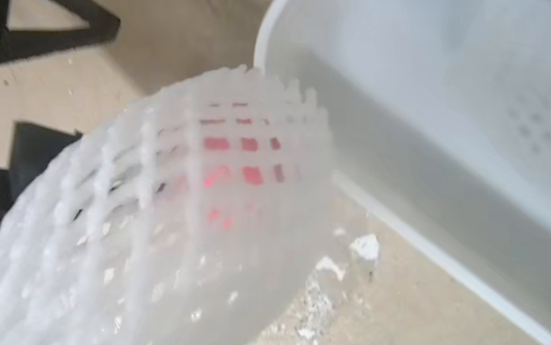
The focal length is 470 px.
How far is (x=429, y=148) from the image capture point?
295 mm

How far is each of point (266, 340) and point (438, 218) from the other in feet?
0.380

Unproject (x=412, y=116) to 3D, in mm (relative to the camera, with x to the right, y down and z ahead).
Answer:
(72, -29, 296)

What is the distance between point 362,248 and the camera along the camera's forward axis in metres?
0.298

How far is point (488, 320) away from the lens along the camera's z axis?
295 mm

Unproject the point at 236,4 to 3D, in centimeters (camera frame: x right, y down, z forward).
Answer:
(-2.6, -9.9, 30.3)

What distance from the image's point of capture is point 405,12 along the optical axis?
0.973 ft

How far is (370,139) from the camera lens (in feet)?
0.972

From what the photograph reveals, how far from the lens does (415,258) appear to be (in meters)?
0.297

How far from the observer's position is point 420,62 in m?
0.296

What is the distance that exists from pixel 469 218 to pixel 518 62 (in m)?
0.081

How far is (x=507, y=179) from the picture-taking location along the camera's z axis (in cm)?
29.3

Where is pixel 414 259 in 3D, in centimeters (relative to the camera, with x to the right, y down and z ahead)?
(7.2, 4.5, 29.7)

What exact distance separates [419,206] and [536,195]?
55 millimetres

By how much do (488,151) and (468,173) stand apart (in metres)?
0.015

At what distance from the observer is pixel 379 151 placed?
0.971ft
